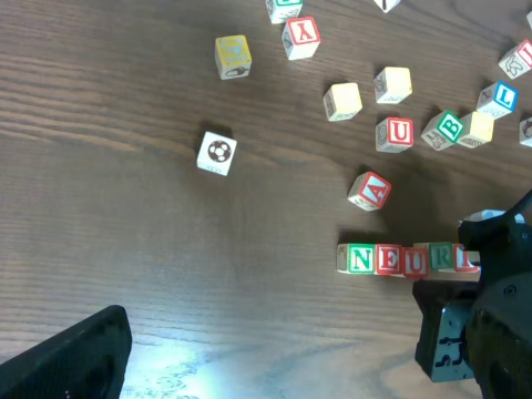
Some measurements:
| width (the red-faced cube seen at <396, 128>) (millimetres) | 39 |
